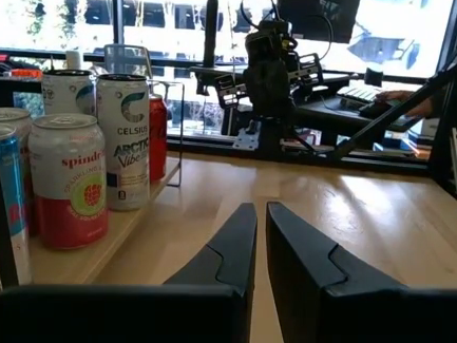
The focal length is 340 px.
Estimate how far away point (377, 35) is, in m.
2.732
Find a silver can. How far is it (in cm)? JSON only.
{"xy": [122, 93], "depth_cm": 36.4}
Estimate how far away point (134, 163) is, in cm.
39.3
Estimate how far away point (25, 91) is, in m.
2.057
